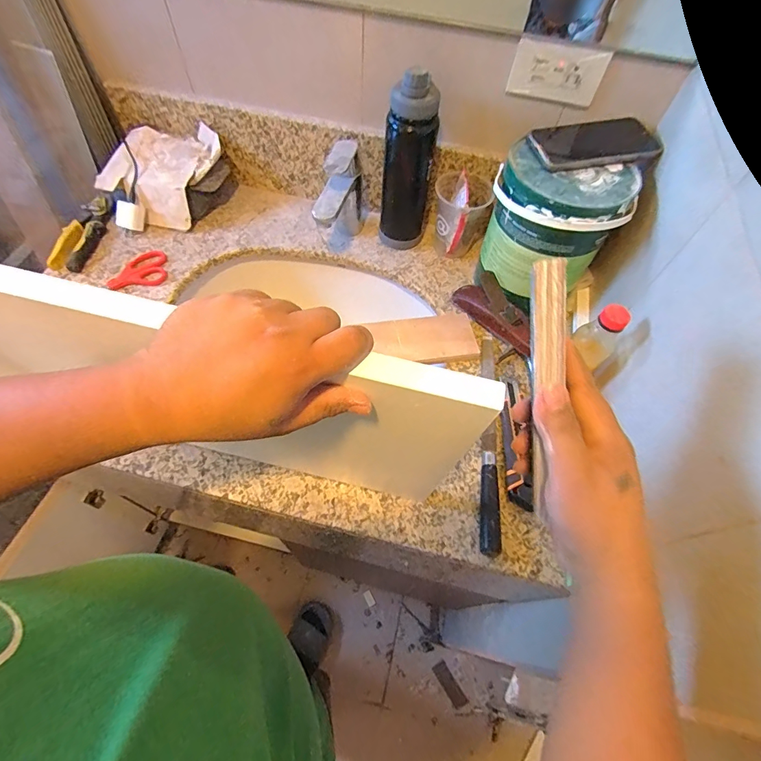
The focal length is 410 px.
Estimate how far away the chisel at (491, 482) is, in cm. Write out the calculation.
Opposite edges: (486, 430), (491, 558)
Real size: about 16.6 cm
Size in the image = sqrt((491 - 486)^2 + (558 - 430)^2) = 128 px
Depth = focal length * real size / size in the image = 410 * 16.6 / 128 = 53.2 cm
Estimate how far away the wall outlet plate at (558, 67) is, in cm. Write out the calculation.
Opposite edges: (512, 63), (602, 80)
Real size: about 12.4 cm
Size in the image = sqrt((602 - 512)^2 + (80 - 63)^2) = 92 px
Depth = focal length * real size / size in the image = 410 * 12.4 / 92 = 55.3 cm
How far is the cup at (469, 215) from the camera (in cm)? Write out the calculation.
Opposite edges: (464, 168), (464, 255)
Real size: about 14.8 cm
Size in the image = 255 - 168 = 87 px
Depth = focal length * real size / size in the image = 410 * 14.8 / 87 = 69.7 cm
